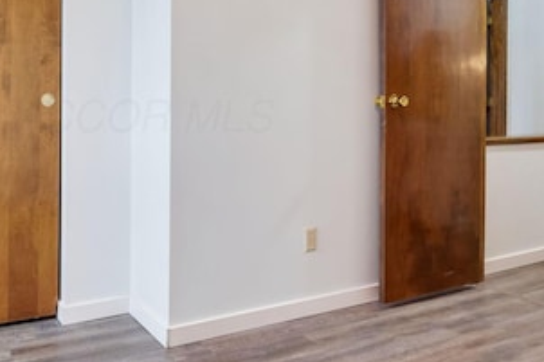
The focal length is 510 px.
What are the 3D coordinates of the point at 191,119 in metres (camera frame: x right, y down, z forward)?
(-0.35, -0.27, 2.20)

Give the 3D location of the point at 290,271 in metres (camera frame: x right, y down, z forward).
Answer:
(0.06, 0.42, 2.63)

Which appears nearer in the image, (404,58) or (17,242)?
(17,242)

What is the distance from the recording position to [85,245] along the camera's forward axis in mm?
2379

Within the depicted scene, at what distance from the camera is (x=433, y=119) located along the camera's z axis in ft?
9.95

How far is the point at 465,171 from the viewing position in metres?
3.24

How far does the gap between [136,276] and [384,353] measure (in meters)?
1.13

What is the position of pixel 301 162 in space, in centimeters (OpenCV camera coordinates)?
(12, -10, 261)

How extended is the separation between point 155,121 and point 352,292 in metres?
1.39

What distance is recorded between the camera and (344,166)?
279 cm

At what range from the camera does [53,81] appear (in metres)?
2.22

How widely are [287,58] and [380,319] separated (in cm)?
134

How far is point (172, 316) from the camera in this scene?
7.32ft

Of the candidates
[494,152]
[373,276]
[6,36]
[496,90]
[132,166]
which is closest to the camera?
[6,36]

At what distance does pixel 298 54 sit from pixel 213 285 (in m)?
1.16

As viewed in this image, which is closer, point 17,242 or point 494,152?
point 17,242

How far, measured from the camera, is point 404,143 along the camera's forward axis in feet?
9.55

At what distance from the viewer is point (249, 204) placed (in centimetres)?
244

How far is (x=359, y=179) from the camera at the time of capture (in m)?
2.86

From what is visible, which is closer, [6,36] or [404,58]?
[6,36]

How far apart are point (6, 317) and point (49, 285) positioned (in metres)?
0.24

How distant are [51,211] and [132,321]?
65cm

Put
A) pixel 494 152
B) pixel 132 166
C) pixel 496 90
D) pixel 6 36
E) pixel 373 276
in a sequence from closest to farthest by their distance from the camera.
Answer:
pixel 6 36 → pixel 132 166 → pixel 373 276 → pixel 494 152 → pixel 496 90
